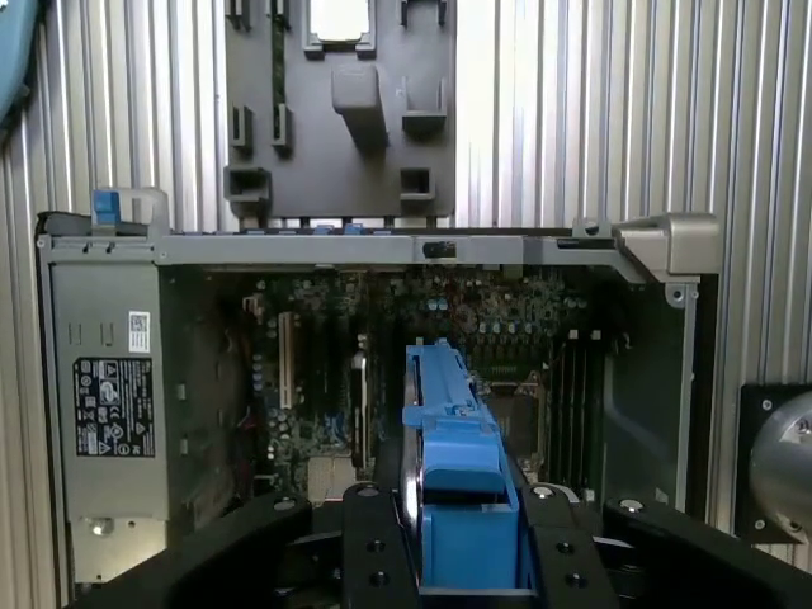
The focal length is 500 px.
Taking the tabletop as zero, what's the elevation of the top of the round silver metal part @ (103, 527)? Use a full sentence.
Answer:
Measured up from the tabletop, the highest point of the round silver metal part @ (103, 527) is at 16.6 cm.
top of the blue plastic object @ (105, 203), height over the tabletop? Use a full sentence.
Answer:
The top of the blue plastic object @ (105, 203) is 16.3 cm above the tabletop.
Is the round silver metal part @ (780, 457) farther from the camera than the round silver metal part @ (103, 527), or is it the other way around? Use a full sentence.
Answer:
Comparing the round silver metal part @ (780, 457) with the round silver metal part @ (103, 527), the object at greater depth is the round silver metal part @ (780, 457).
